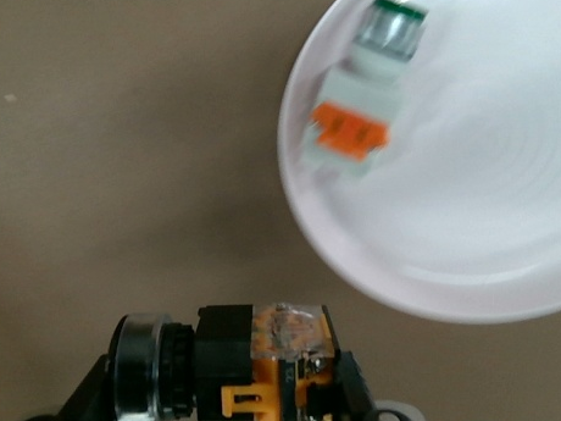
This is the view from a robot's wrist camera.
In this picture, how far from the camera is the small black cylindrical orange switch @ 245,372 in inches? 5 inches
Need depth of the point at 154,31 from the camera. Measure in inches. 9 inches
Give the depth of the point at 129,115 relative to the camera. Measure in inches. 10 inches
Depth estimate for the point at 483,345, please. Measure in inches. 11 inches
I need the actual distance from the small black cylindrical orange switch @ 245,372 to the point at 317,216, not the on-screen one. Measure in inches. 5 inches
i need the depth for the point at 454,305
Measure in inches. 10 inches
